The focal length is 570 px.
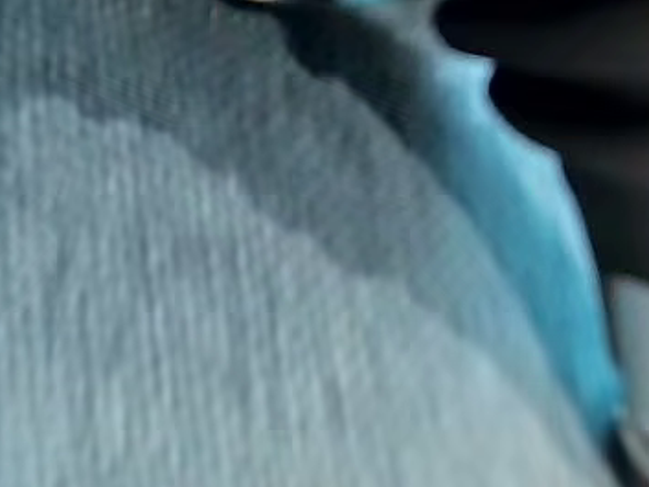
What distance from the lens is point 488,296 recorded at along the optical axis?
0.319ft

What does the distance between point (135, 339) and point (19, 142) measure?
0.113ft

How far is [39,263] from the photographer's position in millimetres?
77

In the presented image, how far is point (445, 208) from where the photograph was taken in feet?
0.333

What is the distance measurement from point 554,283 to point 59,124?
8.6 centimetres

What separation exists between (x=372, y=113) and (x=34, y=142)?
5.7 centimetres

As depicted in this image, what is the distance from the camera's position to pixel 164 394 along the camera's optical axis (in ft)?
0.247

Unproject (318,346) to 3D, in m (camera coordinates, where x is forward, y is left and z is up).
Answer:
(0.085, 0.001, -0.015)

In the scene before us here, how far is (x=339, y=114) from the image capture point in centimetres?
10.2

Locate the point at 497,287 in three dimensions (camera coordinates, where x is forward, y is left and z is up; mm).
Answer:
(98, -29, -7)

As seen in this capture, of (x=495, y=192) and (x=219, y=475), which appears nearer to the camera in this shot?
(x=219, y=475)

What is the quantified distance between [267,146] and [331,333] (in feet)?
0.108

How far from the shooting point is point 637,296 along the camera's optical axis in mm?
73

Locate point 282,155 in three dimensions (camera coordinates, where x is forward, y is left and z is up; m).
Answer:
(0.096, 0.007, 0.015)

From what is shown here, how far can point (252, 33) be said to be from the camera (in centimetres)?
10.4

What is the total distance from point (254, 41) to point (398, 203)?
0.131 ft

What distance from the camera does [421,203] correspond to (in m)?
0.100

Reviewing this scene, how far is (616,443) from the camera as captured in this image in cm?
9.4

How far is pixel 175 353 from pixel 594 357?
0.068 meters
